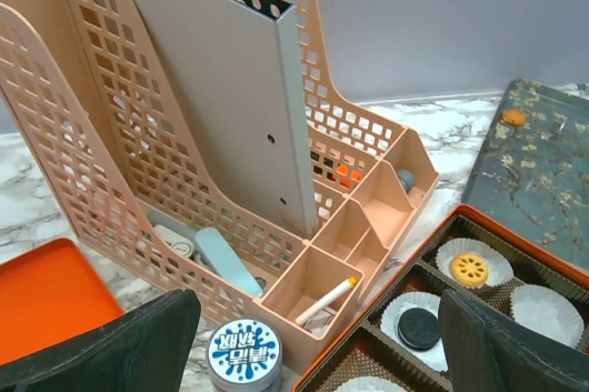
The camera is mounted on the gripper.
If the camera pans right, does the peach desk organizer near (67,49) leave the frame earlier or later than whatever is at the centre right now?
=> earlier
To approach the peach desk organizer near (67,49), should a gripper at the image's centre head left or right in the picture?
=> left
